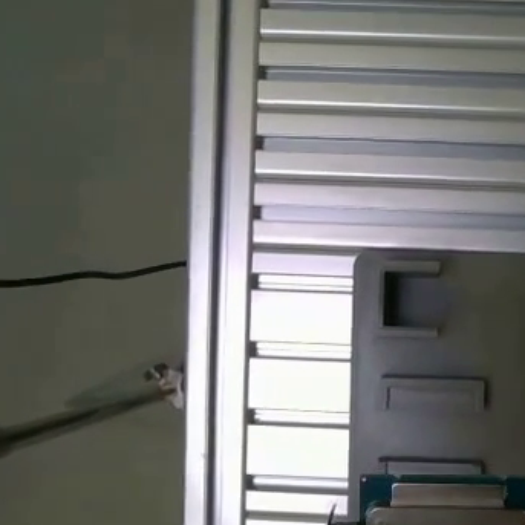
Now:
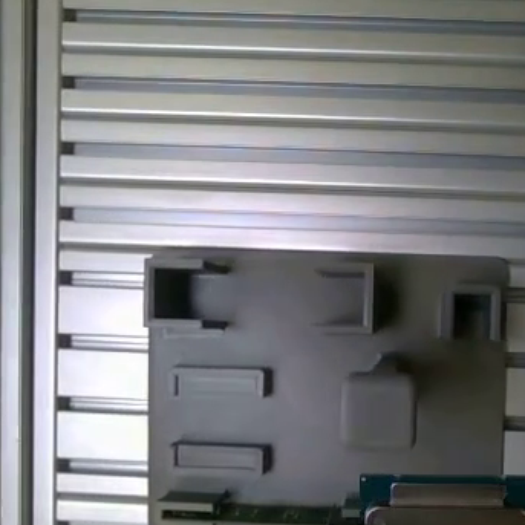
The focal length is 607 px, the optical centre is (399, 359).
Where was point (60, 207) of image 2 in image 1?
[254, 206]
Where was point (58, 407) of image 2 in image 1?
[248, 421]
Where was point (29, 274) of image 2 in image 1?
[215, 278]
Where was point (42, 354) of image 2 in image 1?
[229, 363]
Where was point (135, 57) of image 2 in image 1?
[338, 45]
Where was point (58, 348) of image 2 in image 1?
[249, 357]
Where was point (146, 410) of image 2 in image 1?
[346, 424]
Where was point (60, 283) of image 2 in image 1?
[251, 287]
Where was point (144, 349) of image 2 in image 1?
[345, 358]
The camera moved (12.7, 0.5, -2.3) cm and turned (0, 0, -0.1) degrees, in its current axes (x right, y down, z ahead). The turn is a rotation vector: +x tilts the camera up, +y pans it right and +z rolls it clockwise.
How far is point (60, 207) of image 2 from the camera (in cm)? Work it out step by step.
Match in image 1: (254, 206)
Lens distortion: small
With the camera's turn undone = (254, 206) rotated by (0, 0, 0.1) degrees = (254, 206)
Shift in x = 254 - 60 = 194 px
Pixels from centre = 254 - 399 = -145 px
Depth = (focal length * move right - pixels from centre * move ahead) / shift = (607 * 12.7 - (-145) * (-2.3)) / 194 = (7708.9 - 333.5) / 194 = 7375.4 / 194 = 38.0 cm
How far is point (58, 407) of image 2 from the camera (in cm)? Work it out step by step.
Match in image 1: (248, 421)
Lens distortion: small
With the camera's turn undone = (248, 421) rotated by (0, 0, 0.1) degrees = (248, 421)
Shift in x = 248 - 58 = 190 px
Pixels from centre = 248 - 399 = -151 px
Depth = (focal length * move right - pixels from centre * move ahead) / shift = (607 * 12.7 - (-151) * (-2.3)) / 190 = (7708.9 - 347.3) / 190 = 7361.6 / 190 = 38.7 cm
